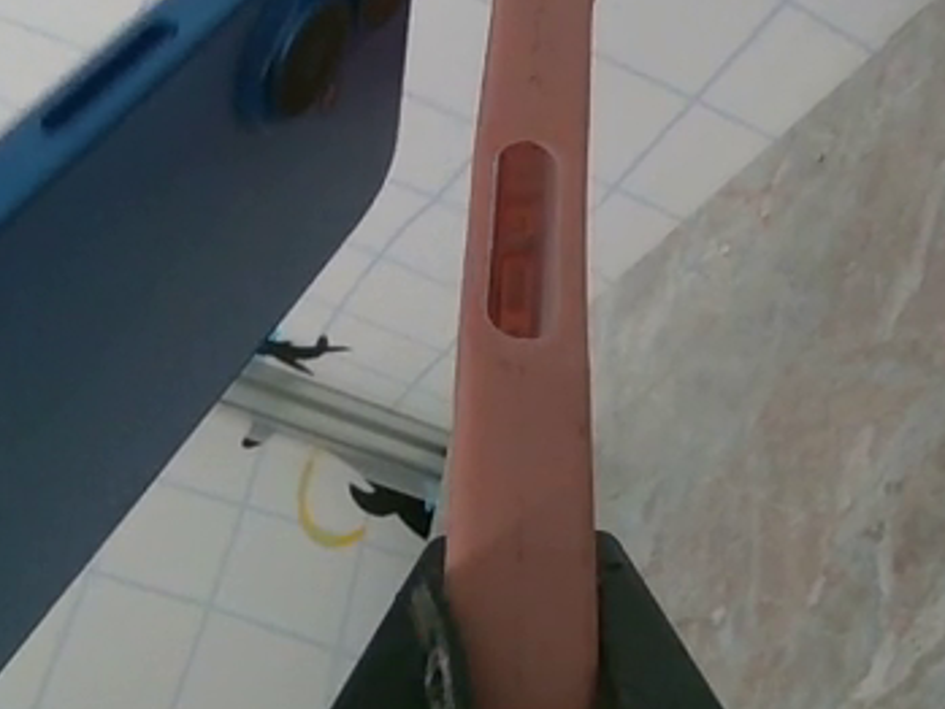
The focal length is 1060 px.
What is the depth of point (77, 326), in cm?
10.7
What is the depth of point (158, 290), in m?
0.119
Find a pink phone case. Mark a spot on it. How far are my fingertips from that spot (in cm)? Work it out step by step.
Where the fingertips would meet: at (526, 594), depth ≈ 9.5 cm
Pink phone case: at (534, 234), depth ≈ 9.4 cm
Forward = object depth - fingertip depth = 9.4 - 9.5 = -0.1 cm
Right of the fingertips ≈ 0.1 cm
Down from the fingertips ≈ -3.2 cm
Total distance = sqrt(forward^2 + right^2 + down^2) = sqrt((-0.1)^2 + 0.1^2 + (-3.2)^2) = 3.2 cm
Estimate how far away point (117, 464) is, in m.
0.130
